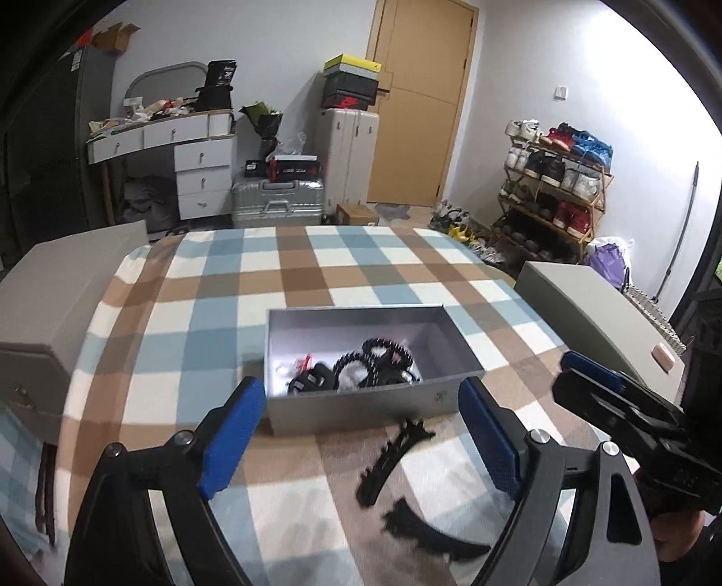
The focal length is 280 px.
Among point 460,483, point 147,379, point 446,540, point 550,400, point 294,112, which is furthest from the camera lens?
point 294,112

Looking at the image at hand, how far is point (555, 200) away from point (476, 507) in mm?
1663

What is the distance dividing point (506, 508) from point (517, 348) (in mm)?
235

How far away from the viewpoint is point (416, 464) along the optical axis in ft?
0.690

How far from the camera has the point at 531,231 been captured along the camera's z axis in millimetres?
1423

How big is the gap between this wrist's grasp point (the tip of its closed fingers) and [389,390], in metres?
0.075

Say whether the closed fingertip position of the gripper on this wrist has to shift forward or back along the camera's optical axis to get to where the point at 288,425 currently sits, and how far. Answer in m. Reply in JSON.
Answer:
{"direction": "forward", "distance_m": 0.072}

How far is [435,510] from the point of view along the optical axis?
0.176 m

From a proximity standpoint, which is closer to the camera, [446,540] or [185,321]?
[446,540]

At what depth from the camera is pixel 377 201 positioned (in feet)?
7.384

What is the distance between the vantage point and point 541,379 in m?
0.306

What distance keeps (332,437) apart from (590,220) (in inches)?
60.89

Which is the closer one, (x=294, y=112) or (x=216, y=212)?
(x=216, y=212)

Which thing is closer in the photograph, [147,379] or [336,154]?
[147,379]

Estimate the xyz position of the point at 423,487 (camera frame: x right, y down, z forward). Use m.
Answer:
(0.052, 0.150, 0.192)

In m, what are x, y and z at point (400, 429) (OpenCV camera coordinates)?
(0.036, 0.112, 0.237)

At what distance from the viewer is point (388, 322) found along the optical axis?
0.949 feet

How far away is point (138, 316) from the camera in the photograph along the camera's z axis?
0.942 feet

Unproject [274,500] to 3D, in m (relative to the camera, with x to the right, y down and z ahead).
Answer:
(-0.067, 0.147, 0.167)

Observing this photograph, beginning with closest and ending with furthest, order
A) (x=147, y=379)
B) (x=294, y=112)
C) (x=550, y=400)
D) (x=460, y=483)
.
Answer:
(x=460, y=483), (x=147, y=379), (x=550, y=400), (x=294, y=112)

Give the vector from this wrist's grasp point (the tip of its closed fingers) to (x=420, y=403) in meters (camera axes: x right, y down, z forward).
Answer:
(0.050, 0.046, 0.093)

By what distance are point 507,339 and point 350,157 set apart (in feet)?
4.755

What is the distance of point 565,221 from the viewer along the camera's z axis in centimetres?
111.8

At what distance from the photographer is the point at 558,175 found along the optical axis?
105.7 centimetres

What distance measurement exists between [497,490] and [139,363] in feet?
1.274

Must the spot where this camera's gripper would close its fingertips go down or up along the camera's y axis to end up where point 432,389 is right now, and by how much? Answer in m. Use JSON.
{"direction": "down", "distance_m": 0.030}

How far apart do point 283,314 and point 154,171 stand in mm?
2017
